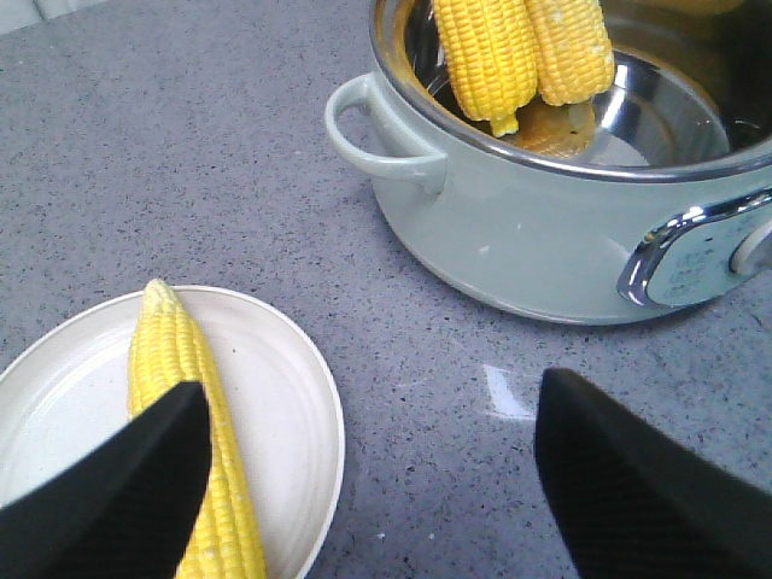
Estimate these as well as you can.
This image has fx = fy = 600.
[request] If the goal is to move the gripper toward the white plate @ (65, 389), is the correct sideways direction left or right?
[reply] left
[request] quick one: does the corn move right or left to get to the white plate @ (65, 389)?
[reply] left
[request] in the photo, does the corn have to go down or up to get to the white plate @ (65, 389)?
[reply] down
